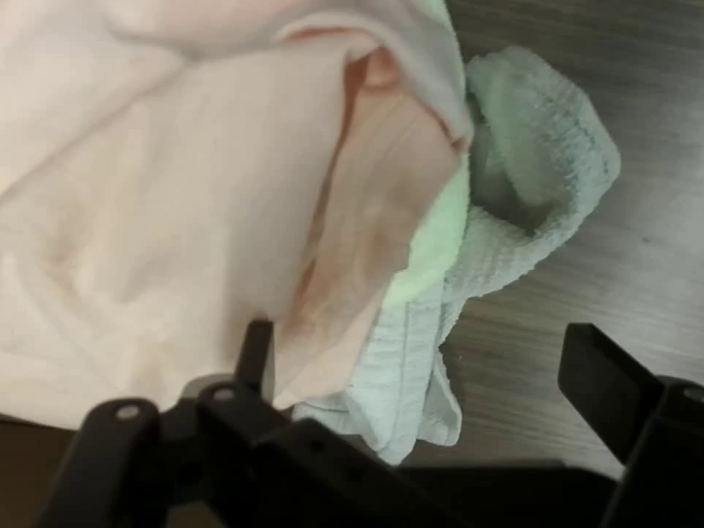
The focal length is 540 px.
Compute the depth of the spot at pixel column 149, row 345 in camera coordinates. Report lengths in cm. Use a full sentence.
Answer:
Seen from the camera, the spot at pixel column 149, row 345 lies at a depth of 16.6 cm.
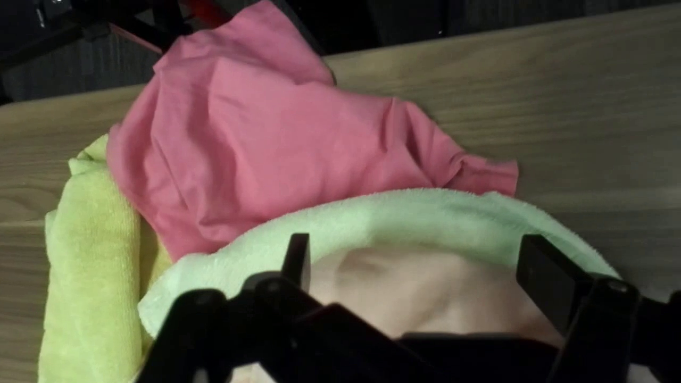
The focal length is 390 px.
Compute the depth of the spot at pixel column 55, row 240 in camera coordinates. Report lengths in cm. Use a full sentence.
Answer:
Seen from the camera, the spot at pixel column 55, row 240 lies at a depth of 28.5 cm.
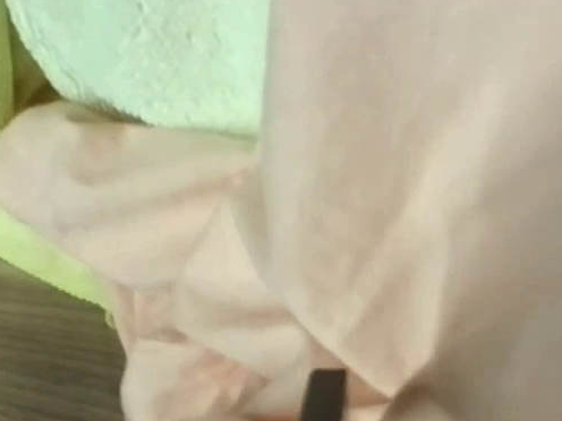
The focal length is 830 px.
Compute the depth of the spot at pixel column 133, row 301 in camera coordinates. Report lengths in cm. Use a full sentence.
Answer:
Seen from the camera, the spot at pixel column 133, row 301 lies at a depth of 29.0 cm.
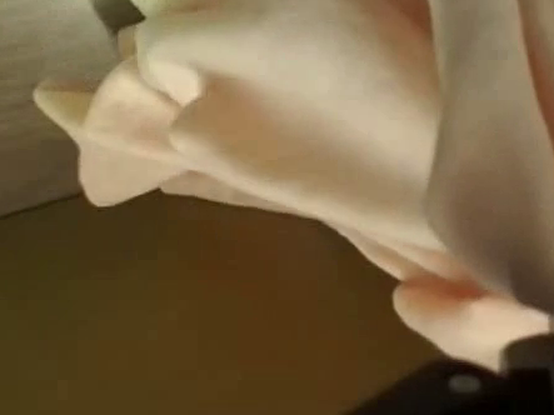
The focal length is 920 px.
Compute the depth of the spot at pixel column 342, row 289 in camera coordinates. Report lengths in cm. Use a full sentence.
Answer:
Seen from the camera, the spot at pixel column 342, row 289 lies at a depth of 40.4 cm.
